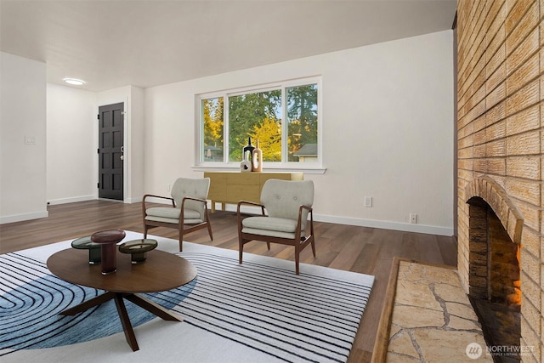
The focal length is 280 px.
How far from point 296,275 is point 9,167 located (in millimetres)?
4871

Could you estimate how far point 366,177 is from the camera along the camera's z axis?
410 centimetres

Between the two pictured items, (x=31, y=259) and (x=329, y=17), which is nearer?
(x=31, y=259)

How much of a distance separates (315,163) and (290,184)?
1816 millimetres

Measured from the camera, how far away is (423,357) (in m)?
1.29

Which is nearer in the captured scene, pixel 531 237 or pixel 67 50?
pixel 531 237

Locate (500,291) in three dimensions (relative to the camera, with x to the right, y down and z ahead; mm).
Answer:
(1397, 671, 1737)

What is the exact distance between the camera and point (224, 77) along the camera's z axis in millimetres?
5328

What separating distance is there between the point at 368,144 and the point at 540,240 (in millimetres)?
3339

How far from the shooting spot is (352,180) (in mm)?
4203

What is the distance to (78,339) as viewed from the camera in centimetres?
145

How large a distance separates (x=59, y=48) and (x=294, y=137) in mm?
3753

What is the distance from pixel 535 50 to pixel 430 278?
175cm

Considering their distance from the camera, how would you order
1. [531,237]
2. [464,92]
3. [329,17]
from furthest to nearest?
1. [329,17]
2. [464,92]
3. [531,237]

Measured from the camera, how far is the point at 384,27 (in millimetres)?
3520

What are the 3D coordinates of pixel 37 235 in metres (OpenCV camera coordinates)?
(-2.93, 0.68, 3.55)

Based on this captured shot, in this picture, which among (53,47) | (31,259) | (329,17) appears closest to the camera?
(31,259)

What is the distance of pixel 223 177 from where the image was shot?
4.71 meters

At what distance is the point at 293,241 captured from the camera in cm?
235

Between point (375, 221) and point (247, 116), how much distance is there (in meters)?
2.87

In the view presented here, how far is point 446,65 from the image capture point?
3.57 m

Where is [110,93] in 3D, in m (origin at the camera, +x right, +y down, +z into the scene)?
(-3.73, -2.04, 6.56)
